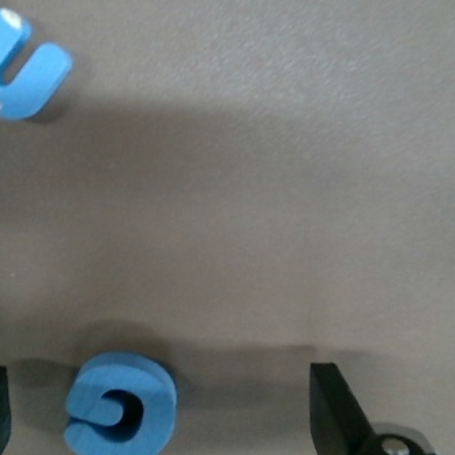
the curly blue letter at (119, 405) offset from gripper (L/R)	left 1.0 centimeters
